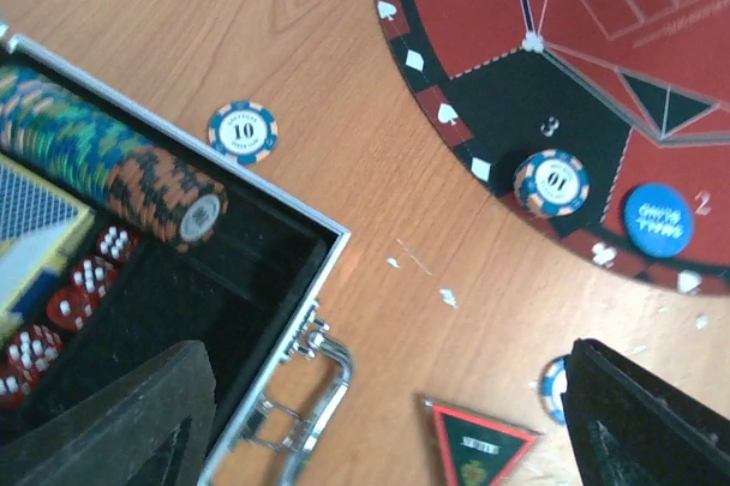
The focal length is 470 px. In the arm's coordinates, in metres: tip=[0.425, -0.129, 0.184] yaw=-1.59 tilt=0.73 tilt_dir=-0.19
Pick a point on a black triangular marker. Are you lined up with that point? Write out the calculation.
Black triangular marker: at (482, 449)
Going straight down, the gripper lands at: (343, 351)
Offset right in the picture ≈ 0.075 m
Offset up in the picture ≈ -0.052 m
Picture right, in the arm's axes = (cos(yaw), sin(yaw)) = (cos(-1.59), sin(-1.59)) = (-0.019, -1.000)
Picture up, in the arm's axes = (-sin(yaw), cos(yaw)) = (1.000, -0.019)
Move = offset right × picture right + offset up × picture up = 0.075 × (-0.019, -1.000) + (-0.052) × (1.000, -0.019) = (-0.053, -0.074) m
Goal = tip + move = (0.425, -0.129) + (-0.053, -0.074) = (0.372, -0.203) m
Length of the move = √((-0.053)² + (-0.074)²) = 0.091 m
Lined up (within 0.02 m)? 0.091 ≥ 0.02, so no
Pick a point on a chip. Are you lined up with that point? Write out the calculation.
Chip: at (244, 129)
Going straight down, the gripper lands at: (343, 351)
Offset right in the picture ≈ -0.061 m
Offset up in the picture ≈ 0.126 m
Picture right, in the arm's axes = (cos(yaw), sin(yaw)) = (cos(-1.59), sin(-1.59)) = (-0.019, -1.000)
Picture up, in the arm's axes = (-sin(yaw), cos(yaw)) = (1.000, -0.019)
Move = offset right × picture right + offset up × picture up = -0.061 × (-0.019, -1.000) + 0.126 × (1.000, -0.019) = (0.127, 0.059) m
Goal = tip + move = (0.425, -0.129) + (0.127, 0.059) = (0.552, -0.070) m
Length of the move = √(0.127² + 0.059²) = 0.140 m
Lined up (within 0.02 m)? 0.140 ≥ 0.02, so no
